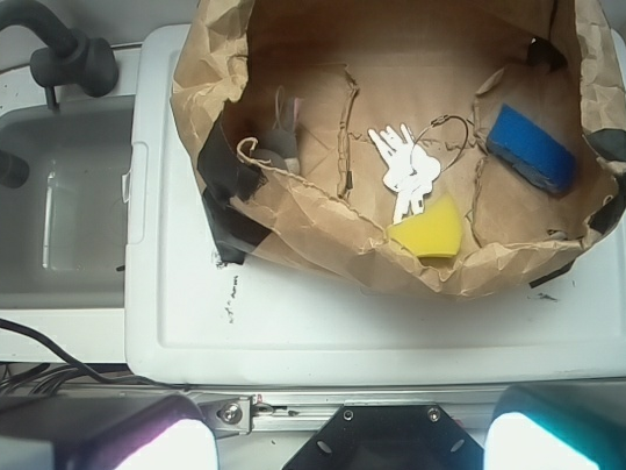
Operator: what length is the blue block
Use cm.
Robot: 6.9
Operator: How far back from the lens is the blue block? Use cm.
Robot: 26.7
